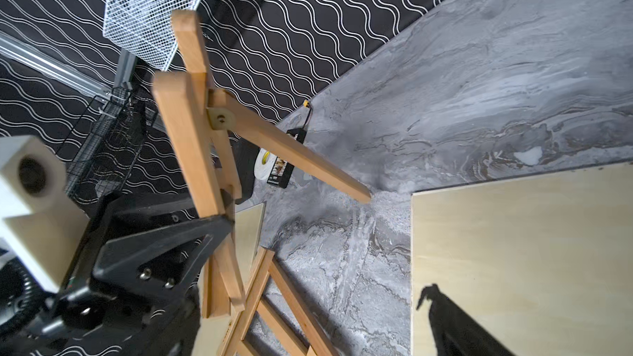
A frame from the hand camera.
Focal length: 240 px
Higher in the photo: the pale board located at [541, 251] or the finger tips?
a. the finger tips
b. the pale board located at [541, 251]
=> b.
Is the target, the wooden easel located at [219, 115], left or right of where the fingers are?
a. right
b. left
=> b.
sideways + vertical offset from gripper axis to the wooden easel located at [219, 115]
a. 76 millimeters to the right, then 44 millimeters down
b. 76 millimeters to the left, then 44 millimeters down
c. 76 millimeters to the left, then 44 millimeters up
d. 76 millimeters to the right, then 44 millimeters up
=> c.
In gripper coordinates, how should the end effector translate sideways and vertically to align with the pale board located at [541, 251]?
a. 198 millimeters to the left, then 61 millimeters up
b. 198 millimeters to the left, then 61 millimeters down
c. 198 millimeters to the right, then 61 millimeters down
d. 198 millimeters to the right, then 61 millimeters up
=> c.
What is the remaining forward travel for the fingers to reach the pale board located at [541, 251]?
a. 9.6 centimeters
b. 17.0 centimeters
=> a.
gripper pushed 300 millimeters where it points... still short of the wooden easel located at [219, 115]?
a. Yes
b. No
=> b.
